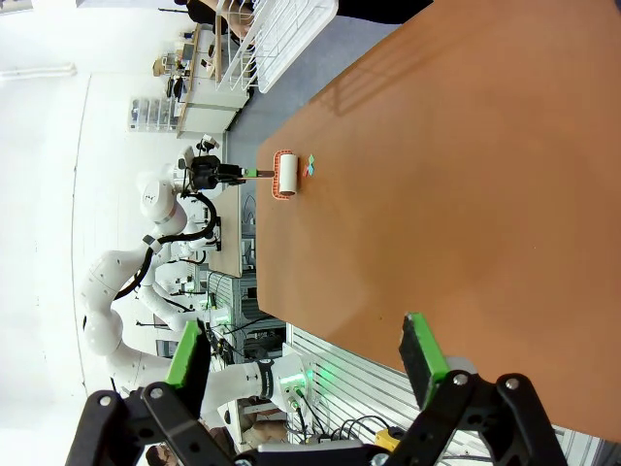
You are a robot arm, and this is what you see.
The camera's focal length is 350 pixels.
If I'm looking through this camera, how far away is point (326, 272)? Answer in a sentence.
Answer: It's 84.1 centimetres away.
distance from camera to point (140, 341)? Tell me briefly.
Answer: Approximately 325.5 centimetres.
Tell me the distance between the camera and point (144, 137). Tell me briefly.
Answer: About 344.7 centimetres from the camera.
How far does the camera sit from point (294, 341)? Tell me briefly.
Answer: 117.7 centimetres.
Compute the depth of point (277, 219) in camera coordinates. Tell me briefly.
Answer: Estimated at 118.1 centimetres.
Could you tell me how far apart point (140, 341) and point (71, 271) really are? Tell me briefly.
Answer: About 102.6 centimetres apart.
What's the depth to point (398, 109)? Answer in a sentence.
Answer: I'd estimate 59.3 centimetres.
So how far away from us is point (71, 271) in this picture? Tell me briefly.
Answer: 299.6 centimetres from the camera.
